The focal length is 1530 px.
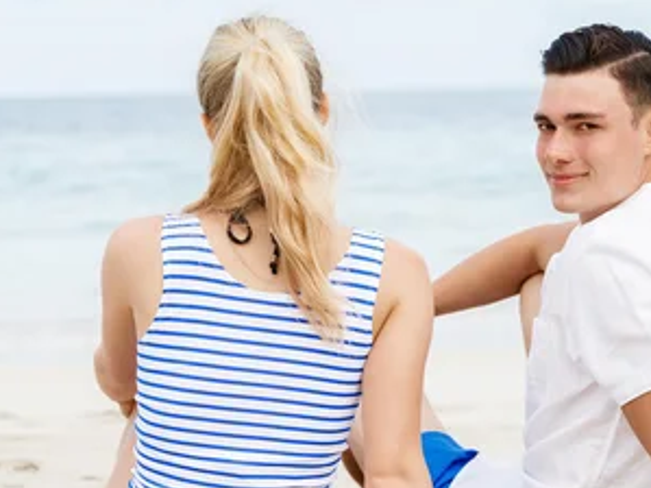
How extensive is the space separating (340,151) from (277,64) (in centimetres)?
22

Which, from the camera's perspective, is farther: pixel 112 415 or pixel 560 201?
pixel 112 415

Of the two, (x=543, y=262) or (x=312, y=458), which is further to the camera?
(x=543, y=262)

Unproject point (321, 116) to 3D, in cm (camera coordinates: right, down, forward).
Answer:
(-1, -24, 292)

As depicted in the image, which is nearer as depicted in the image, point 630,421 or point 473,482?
point 630,421

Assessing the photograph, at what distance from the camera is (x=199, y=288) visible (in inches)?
112

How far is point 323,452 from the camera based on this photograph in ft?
9.66

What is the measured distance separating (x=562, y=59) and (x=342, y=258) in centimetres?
67

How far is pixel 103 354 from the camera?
10.3 ft

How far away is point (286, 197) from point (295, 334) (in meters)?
0.26

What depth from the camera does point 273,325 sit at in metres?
2.84

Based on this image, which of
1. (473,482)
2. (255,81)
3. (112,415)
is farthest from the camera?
(112,415)

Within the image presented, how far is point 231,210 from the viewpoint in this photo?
2.89 meters

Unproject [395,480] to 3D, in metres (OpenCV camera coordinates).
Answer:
(0.13, 0.45, 2.90)

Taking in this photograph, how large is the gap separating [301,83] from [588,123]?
663 mm

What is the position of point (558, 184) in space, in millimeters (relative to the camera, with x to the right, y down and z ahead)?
(476, -122, 3124)

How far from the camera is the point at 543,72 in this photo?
3.24 meters

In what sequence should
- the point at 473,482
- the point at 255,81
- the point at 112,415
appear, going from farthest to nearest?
the point at 112,415 > the point at 473,482 > the point at 255,81

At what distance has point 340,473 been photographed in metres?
5.42

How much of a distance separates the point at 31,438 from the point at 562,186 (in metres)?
3.29

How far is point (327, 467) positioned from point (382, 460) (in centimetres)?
13

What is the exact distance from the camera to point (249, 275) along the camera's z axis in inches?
113

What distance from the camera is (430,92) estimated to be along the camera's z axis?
4963 centimetres
